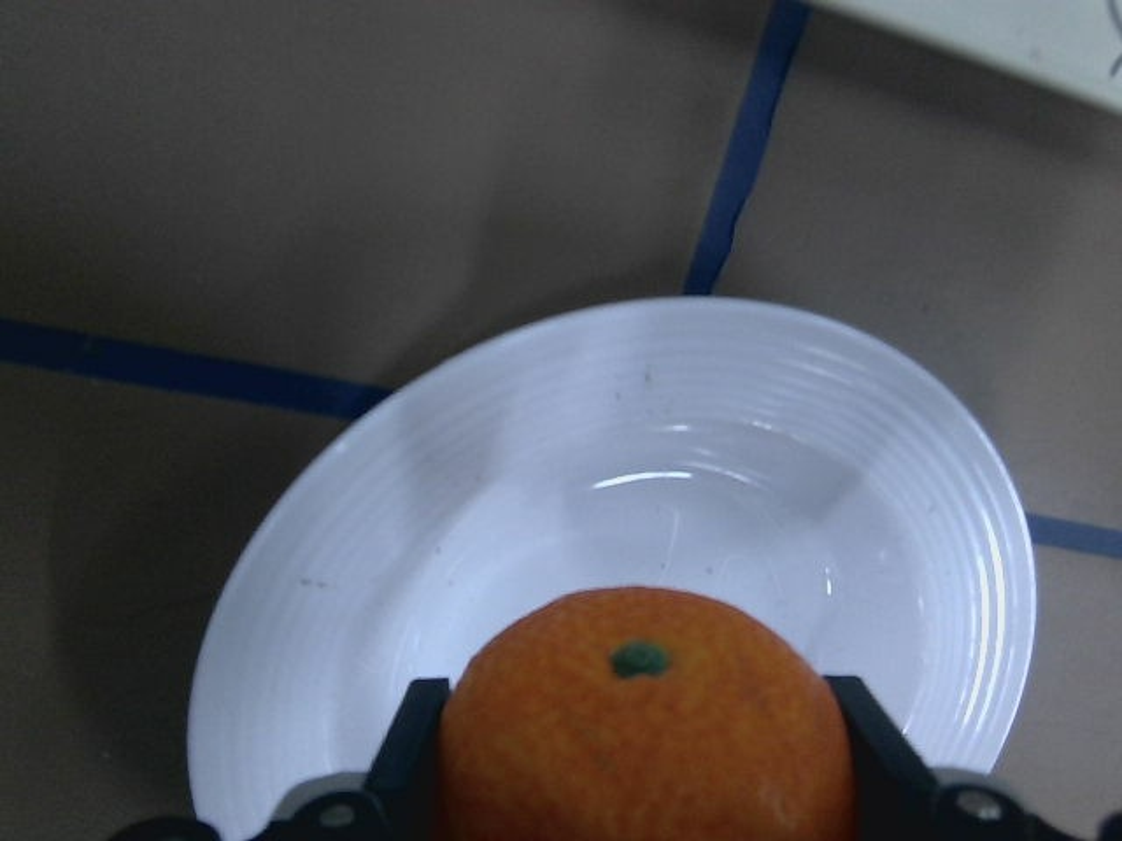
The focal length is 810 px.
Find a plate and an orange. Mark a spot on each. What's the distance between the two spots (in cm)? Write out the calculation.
Plate: at (749, 454), depth ≈ 20.4 cm
Orange: at (628, 713), depth ≈ 12.3 cm
Offset in the image plane ≈ 5.2 cm
Depth offset = 20.4 - 12.3 = 8.1 cm
Total distance = √(offset in the image plane² + depth offset²) = √(5.2² + 8.1²) = 9.6 cm
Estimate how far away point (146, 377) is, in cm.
18.9
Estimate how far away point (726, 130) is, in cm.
20.1
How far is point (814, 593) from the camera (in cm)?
23.5
